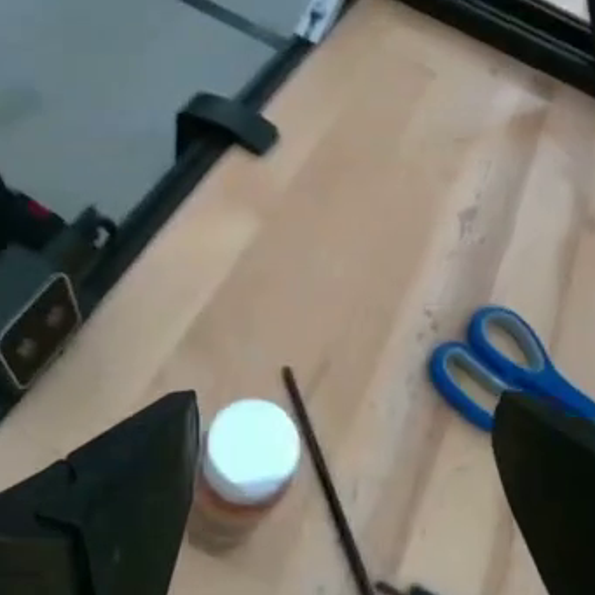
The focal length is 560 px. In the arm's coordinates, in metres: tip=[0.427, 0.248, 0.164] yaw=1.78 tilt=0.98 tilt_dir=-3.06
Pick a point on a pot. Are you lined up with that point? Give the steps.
Pot: at (248, 445)
Spot straight below the gripper: (246, 568)
Error right in the picture ≈ -0.013 m
Error up in the picture ≈ 0.013 m
Picture right, in the arm's axes = (cos(yaw), sin(yaw)) = (cos(1.78), sin(1.78)) = (-0.208, 0.978)
Picture up, in the arm's axes = (-sin(yaw), cos(yaw)) = (-0.978, -0.208)
Move = error right * picture right + error up * picture up = -0.013 * (-0.208, 0.978) + 0.013 * (-0.978, -0.208) = (-0.010, -0.015) m
Target = tip + move = (0.427, 0.248) + (-0.010, -0.015) = (0.417, 0.233) m
Length of the move = sqrt((-0.010)^2 + (-0.015)^2) = 0.018 m
Lined up (within 0.02 m)? 0.018 < 0.02, so yes
